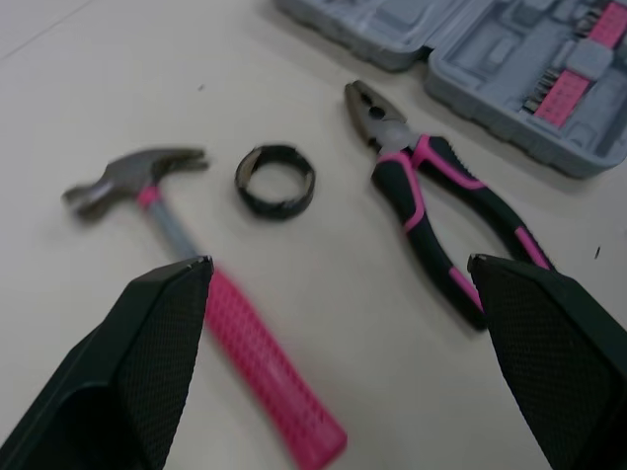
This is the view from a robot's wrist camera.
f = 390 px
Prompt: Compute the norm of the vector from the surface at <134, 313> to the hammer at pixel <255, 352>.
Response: 10.8 cm

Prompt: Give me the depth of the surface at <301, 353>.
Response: 17.5 cm

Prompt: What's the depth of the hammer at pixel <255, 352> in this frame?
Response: 16.7 cm

